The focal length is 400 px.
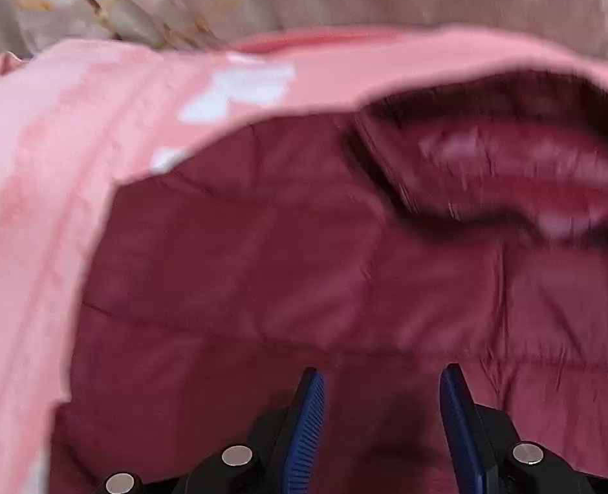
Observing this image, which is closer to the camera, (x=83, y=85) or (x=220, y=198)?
(x=220, y=198)

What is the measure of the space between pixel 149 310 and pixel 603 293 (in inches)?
9.85

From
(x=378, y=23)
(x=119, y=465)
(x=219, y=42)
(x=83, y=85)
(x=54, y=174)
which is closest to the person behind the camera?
(x=119, y=465)

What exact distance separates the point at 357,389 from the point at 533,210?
0.153 metres

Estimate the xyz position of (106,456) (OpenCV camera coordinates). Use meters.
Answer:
(-0.101, 0.095, 0.158)

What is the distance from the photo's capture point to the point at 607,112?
0.712 ft

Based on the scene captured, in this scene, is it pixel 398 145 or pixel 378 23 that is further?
pixel 378 23

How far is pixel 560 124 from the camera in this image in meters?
0.247

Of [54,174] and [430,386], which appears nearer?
[430,386]

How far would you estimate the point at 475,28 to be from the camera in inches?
13.99

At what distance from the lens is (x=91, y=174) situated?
0.285 m

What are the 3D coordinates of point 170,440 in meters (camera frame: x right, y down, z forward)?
(-0.065, 0.085, 0.161)

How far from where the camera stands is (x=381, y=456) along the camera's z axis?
14.4 centimetres

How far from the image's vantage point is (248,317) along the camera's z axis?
19.6 cm

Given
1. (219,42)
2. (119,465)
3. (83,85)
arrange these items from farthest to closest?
(219,42)
(83,85)
(119,465)

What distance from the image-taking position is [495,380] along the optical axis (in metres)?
0.157

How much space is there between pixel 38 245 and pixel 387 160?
25.5 centimetres

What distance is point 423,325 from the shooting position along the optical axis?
0.181m

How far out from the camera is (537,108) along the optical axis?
248mm

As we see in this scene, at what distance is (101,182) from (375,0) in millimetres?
304

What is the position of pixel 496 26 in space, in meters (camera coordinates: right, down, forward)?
(0.191, -0.243, 0.346)

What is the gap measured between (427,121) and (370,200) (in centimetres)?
8.2

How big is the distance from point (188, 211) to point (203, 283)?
0.187 feet
